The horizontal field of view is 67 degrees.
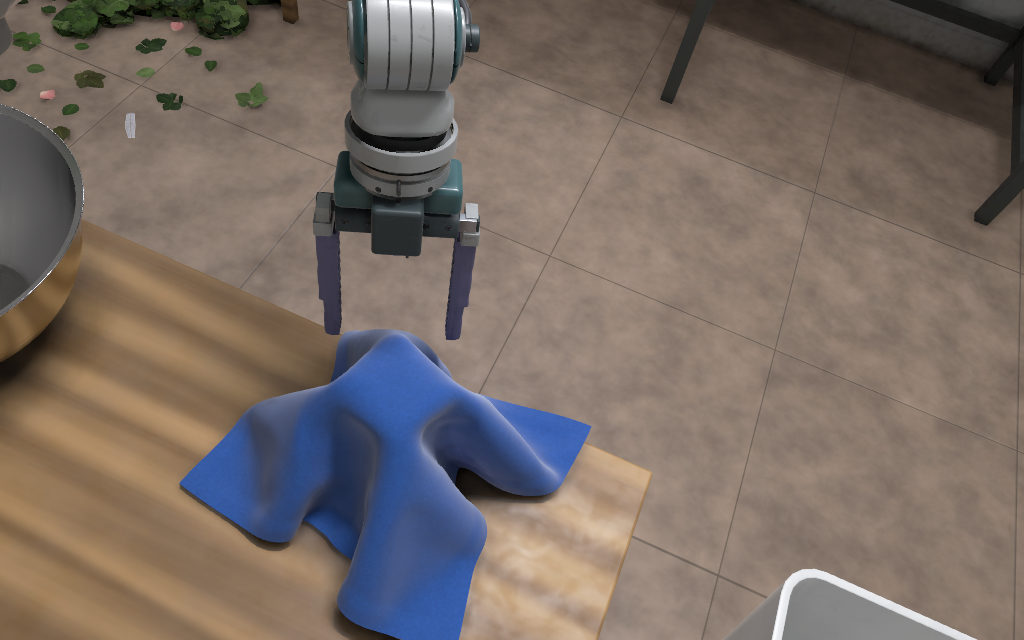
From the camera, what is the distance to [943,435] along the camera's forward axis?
1825 mm

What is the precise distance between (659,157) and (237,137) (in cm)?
115.9

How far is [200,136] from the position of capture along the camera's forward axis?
6.624ft

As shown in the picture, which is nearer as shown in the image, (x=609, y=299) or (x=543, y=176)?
(x=609, y=299)

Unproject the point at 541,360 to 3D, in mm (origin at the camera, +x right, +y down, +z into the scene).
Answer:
(68, 93, 1783)

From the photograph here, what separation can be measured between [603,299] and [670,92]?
805mm

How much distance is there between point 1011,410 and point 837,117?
1039 mm

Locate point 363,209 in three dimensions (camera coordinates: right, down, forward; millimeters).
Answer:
(-96, -71, 500)

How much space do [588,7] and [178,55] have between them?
4.247 ft

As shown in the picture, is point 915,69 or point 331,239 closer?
point 331,239

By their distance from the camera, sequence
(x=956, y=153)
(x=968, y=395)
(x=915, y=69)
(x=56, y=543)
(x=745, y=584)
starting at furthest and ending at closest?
1. (x=915, y=69)
2. (x=956, y=153)
3. (x=968, y=395)
4. (x=745, y=584)
5. (x=56, y=543)

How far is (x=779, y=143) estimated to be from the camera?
2334mm

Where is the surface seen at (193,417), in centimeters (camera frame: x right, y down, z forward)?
(-26.1, 8.0, 63.6)

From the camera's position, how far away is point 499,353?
177.7cm

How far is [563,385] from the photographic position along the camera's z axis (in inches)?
69.05

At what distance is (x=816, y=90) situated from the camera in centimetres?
250.9

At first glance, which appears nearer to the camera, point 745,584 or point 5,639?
point 5,639

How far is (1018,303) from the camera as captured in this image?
210.2 cm

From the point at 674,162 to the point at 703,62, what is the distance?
19.70 inches

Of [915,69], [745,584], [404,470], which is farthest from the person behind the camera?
[915,69]

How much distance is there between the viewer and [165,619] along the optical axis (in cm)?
54.9

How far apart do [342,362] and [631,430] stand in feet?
3.75

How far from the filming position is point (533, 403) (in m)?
1.72
